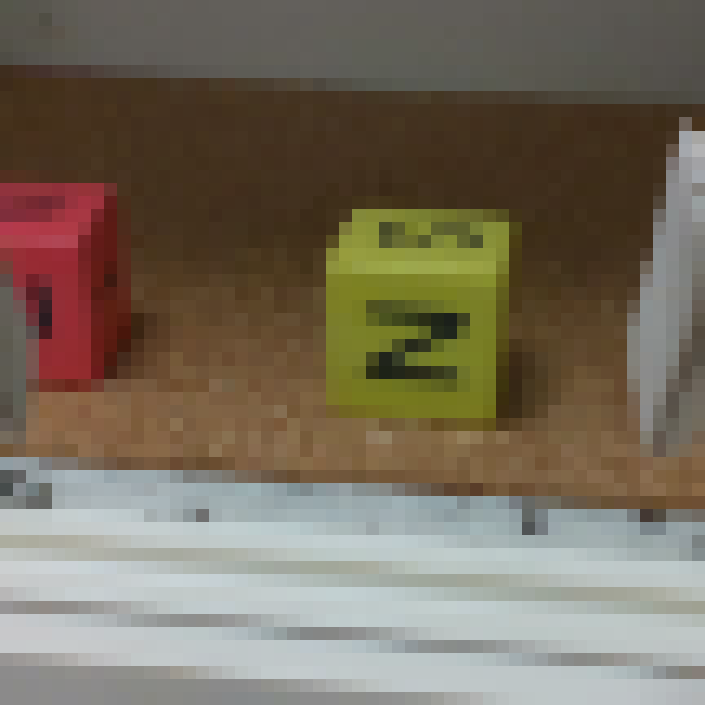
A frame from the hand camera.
<question>Which is at a greater distance from the camera, pixel [463, 110] or pixel [71, 215]?</question>
<answer>pixel [463, 110]</answer>
<question>Estimate the real-world distance between pixel [345, 332] and pixel [163, 463]. Report lengths in inches.</question>
<answer>1.7</answer>
<question>Who's closer to the camera, pixel [163, 463] or pixel [411, 6]?</question>
<answer>pixel [163, 463]</answer>
<question>Camera distance of pixel [489, 385], in inches?</question>
<answer>10.4</answer>
